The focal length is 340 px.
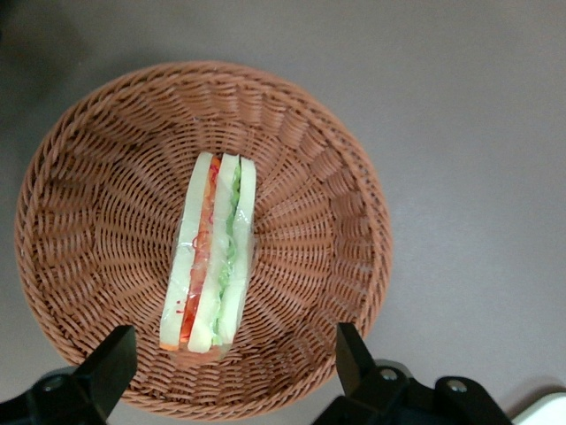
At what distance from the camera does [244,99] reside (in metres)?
0.26

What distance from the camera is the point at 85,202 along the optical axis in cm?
29.4

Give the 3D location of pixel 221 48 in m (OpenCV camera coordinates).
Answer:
(-0.055, -0.145, 0.294)

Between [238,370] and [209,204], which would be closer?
[209,204]

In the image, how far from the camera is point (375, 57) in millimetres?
301

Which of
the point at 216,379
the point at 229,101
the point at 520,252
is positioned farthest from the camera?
the point at 520,252

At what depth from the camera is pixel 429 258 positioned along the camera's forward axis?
13.31 inches

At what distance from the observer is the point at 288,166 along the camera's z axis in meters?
0.30

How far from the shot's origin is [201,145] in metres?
0.29

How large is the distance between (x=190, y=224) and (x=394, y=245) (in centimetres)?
19.9

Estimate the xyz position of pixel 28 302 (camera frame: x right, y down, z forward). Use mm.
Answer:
(-206, 68, 273)

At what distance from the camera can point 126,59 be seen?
0.958 feet

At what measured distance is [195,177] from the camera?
258 mm

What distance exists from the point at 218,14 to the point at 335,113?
13.0 centimetres

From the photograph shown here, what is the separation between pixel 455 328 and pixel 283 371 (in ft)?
0.61

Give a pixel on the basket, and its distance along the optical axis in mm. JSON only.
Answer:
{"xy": [336, 176], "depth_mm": 280}

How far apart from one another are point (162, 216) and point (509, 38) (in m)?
0.35

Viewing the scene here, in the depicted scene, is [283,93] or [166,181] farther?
[166,181]

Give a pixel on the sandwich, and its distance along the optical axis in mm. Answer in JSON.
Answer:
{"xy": [209, 251], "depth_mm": 228}
